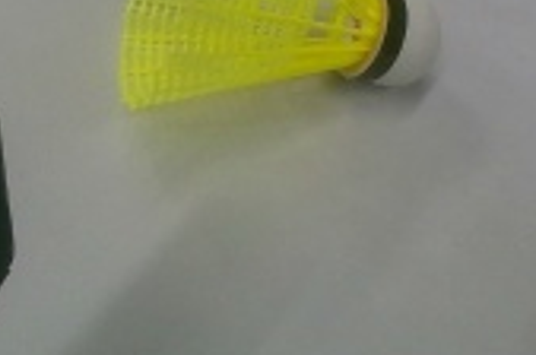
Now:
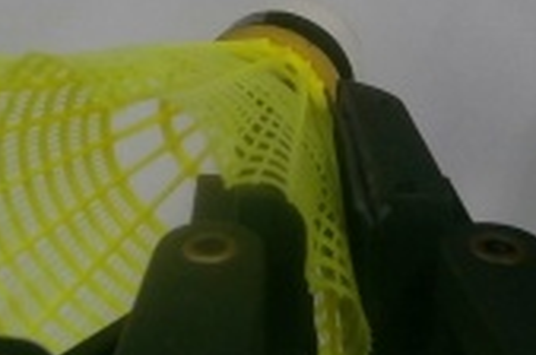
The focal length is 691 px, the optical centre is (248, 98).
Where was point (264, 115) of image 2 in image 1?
moved
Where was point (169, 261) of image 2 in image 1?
on the gripper
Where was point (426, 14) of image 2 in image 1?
out of view
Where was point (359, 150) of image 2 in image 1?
on the gripper
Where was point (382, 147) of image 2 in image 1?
on the gripper
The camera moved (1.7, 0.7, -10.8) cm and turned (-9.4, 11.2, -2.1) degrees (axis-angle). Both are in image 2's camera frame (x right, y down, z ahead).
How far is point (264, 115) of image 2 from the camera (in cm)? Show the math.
Same point in image 1: it moved, so can't triangulate
Depth by eye: about 10.2 cm
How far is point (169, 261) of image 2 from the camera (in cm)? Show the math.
Same point in image 1: it moves with the camera, so can't triangulate
Depth by eye: about 7.1 cm
